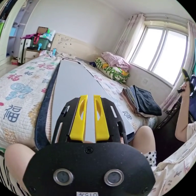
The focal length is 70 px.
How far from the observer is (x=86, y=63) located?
111.06 inches

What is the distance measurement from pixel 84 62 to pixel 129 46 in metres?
2.173

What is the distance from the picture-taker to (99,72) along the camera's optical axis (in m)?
2.395

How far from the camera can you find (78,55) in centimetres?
292.6

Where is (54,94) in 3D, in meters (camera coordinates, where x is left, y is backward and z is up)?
(0.369, -0.543, 0.024)

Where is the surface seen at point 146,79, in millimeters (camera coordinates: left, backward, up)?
(-1621, -2052, 593)

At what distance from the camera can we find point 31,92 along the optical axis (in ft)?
1.480

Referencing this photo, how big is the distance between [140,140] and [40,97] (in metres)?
1.018

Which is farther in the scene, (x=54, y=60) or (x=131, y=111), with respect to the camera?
(x=54, y=60)

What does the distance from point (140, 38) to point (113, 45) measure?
146.0cm

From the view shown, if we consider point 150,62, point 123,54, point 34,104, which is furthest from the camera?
point 123,54

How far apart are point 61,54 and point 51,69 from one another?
1785 mm

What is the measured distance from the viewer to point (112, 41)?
3.040 meters

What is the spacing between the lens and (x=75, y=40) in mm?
2490

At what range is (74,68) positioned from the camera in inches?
57.66

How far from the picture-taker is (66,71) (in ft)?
3.597

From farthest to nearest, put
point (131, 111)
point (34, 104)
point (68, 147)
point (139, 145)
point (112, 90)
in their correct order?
point (112, 90) > point (131, 111) > point (139, 145) > point (34, 104) > point (68, 147)

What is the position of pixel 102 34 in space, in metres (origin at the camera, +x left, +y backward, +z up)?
(-0.280, -2.678, 3.097)

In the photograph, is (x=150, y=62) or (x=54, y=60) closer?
(x=54, y=60)

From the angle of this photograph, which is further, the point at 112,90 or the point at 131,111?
the point at 112,90

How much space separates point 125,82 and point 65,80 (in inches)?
95.15

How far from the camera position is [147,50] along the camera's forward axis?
7.381 feet

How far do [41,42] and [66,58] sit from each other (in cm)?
133.9
